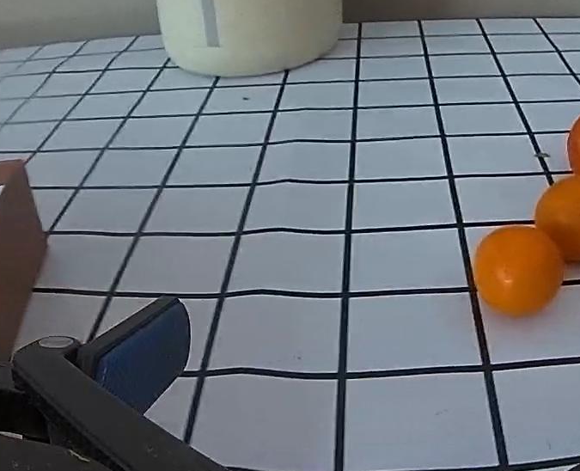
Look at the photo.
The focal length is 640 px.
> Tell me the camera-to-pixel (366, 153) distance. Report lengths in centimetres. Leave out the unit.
32.4
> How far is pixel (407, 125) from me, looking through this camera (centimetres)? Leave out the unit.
34.3
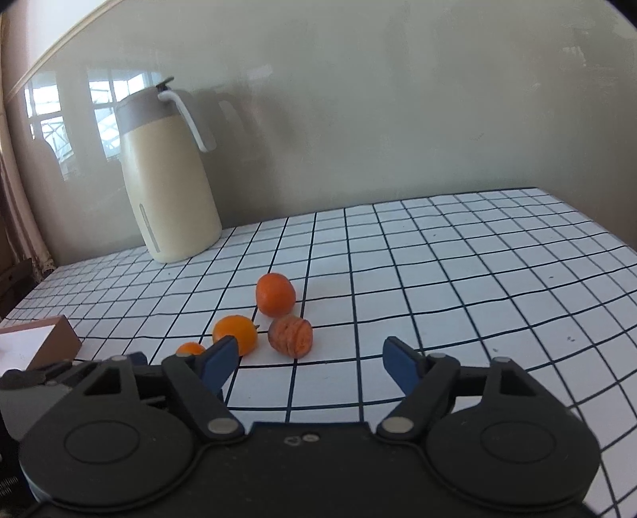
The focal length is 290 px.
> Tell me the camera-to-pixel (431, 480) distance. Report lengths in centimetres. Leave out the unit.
4.0
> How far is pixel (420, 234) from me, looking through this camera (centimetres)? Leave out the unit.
35.7
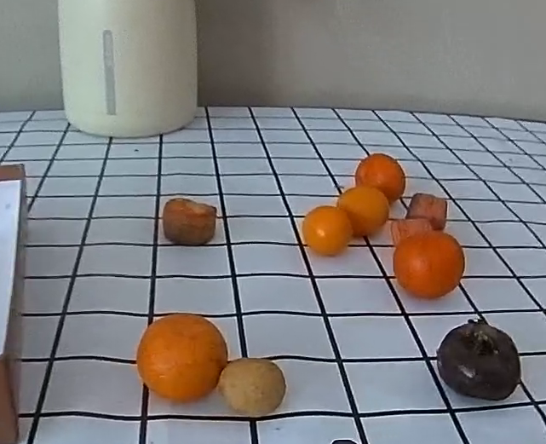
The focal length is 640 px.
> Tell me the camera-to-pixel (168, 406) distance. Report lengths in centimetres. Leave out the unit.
27.0
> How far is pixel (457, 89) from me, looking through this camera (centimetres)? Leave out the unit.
76.0
